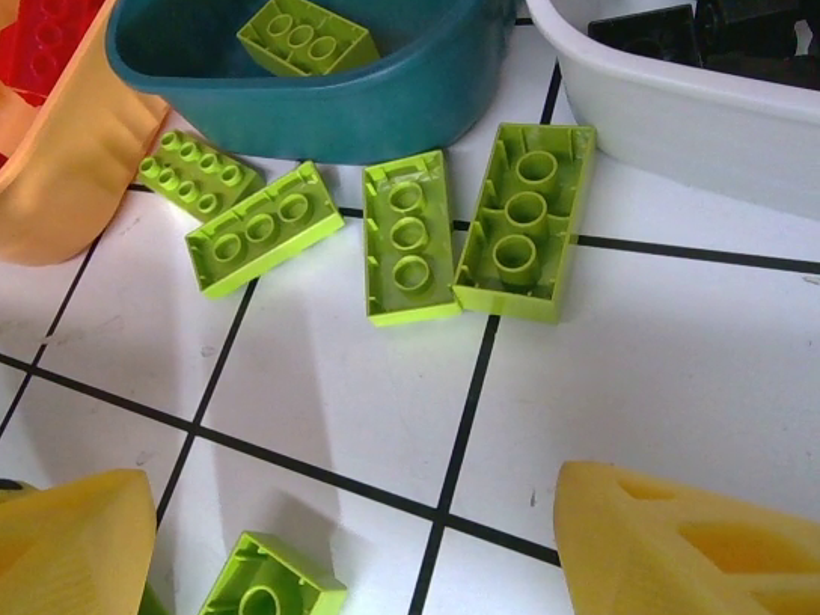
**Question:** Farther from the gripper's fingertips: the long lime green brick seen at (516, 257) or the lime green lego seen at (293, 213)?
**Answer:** the lime green lego

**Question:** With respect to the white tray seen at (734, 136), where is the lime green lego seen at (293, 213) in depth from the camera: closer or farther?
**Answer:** farther

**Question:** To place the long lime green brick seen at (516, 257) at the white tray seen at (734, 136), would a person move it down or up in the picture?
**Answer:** up

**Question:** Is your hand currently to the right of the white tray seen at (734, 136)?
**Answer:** no

